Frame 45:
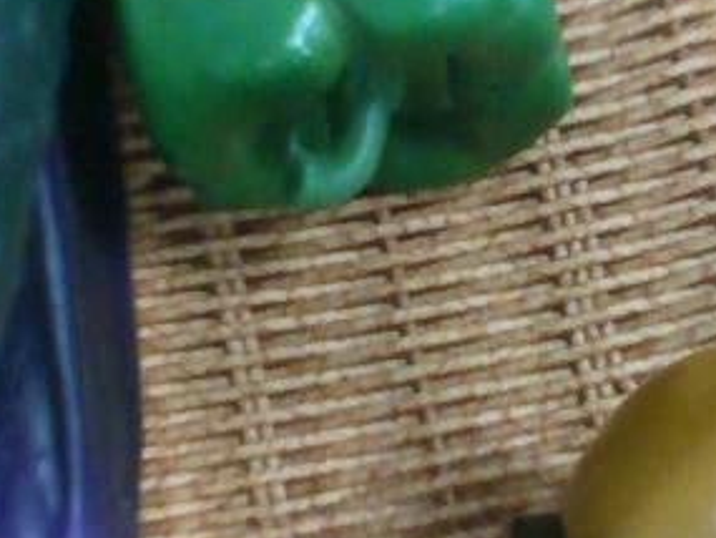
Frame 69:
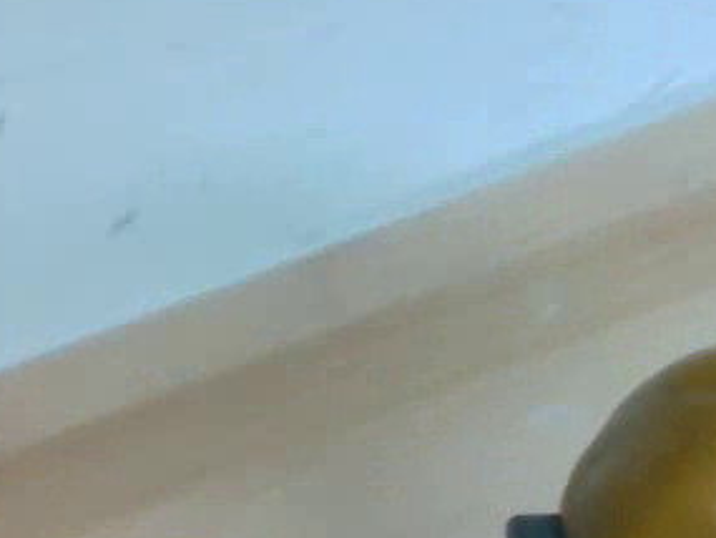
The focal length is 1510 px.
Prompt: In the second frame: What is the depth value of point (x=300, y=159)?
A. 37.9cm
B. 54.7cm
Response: A.

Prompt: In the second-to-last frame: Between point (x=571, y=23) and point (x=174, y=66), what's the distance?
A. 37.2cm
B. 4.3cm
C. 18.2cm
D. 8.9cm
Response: D.

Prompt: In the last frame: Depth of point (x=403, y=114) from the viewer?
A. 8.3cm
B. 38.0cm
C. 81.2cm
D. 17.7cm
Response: B.

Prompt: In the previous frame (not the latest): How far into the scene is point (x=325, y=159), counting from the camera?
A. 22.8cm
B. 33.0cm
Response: A.

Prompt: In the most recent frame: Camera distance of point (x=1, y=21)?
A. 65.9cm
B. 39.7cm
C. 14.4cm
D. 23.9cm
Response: B.

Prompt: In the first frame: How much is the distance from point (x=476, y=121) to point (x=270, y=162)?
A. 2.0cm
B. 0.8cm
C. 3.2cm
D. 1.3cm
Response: C.

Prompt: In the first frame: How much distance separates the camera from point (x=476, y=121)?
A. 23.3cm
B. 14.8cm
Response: A.

